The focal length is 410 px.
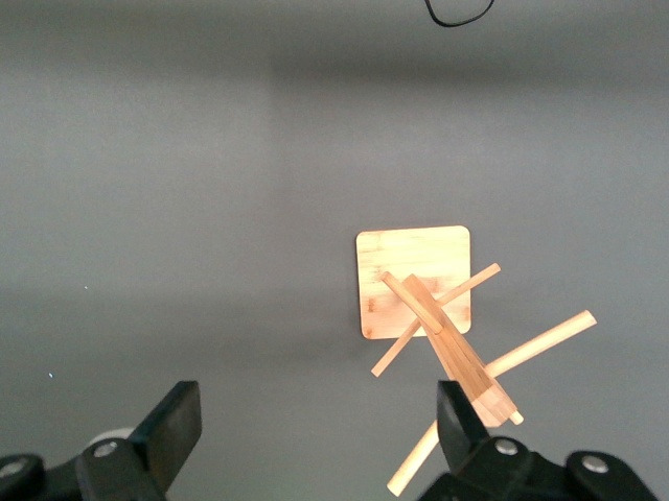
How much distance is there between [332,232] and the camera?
1.931 ft

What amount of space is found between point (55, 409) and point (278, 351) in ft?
1.215

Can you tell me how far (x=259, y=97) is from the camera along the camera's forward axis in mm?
562

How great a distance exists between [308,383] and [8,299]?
18.67 inches

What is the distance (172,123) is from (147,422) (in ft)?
1.753

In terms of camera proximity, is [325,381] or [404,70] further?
[325,381]

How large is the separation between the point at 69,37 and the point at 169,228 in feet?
0.957

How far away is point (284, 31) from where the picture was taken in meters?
0.548

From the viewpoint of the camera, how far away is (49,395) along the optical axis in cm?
63.1

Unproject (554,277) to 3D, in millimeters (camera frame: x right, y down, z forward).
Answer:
(322, 37, 597)

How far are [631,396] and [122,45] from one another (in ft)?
2.999

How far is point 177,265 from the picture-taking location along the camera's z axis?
598mm

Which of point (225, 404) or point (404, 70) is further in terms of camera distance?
point (225, 404)

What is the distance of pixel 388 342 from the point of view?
613 millimetres

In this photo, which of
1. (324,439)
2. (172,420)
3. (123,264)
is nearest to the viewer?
(172,420)

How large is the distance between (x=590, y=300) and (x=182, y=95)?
664mm

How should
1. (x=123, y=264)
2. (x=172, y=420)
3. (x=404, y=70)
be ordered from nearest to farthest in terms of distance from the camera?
(x=172, y=420), (x=404, y=70), (x=123, y=264)

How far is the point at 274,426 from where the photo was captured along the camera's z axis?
63.6cm

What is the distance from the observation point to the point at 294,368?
621mm

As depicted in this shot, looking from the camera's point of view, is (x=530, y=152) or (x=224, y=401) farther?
(x=224, y=401)

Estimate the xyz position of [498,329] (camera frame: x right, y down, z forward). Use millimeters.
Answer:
(243, 117, 609)

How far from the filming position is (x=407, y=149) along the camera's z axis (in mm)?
571

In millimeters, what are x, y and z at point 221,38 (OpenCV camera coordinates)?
(-160, -294, 550)
